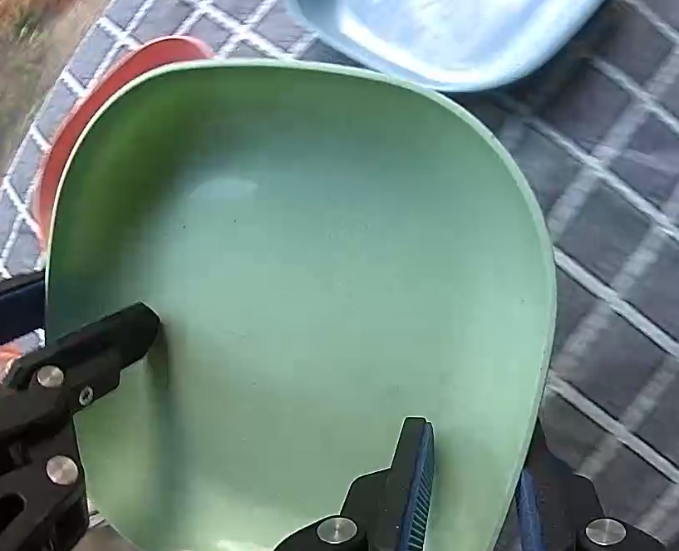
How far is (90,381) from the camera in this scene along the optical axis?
0.126 metres

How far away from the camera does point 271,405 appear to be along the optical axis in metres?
0.147

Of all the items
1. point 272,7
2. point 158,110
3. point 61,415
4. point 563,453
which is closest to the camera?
point 61,415

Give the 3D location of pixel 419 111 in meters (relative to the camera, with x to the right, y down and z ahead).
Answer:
(0.017, -0.037, 0.111)

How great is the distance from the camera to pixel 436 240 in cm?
12.5

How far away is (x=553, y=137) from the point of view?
19.7 centimetres

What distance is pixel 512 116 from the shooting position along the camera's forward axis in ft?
0.667

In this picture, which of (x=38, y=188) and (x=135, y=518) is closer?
(x=135, y=518)

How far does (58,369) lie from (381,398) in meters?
0.089

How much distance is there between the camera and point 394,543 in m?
0.074

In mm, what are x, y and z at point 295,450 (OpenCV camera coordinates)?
(-14, 50, 144)

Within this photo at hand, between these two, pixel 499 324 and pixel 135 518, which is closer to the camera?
pixel 499 324

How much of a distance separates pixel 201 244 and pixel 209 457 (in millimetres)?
65

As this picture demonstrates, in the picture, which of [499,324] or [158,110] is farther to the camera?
[158,110]

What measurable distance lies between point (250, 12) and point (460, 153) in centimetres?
19.8

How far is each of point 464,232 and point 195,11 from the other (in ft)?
0.760

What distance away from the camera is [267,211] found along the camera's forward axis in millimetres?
144

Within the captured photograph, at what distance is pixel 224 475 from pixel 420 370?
0.073 meters

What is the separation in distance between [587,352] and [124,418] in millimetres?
176

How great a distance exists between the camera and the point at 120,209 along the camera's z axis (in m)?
0.155

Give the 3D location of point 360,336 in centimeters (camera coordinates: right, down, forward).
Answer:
(0.5, 1.6, 13.6)

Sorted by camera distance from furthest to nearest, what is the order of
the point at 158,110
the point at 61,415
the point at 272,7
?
the point at 272,7 > the point at 158,110 > the point at 61,415

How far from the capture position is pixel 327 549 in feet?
0.236
